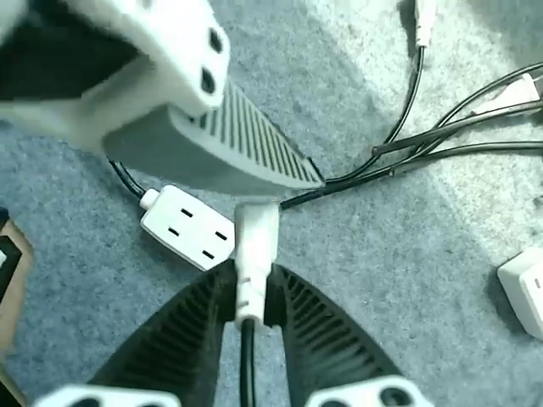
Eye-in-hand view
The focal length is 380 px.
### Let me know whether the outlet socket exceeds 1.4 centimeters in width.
Yes

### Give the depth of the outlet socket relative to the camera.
20 centimeters

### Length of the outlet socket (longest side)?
5 centimeters

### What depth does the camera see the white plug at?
12 centimeters

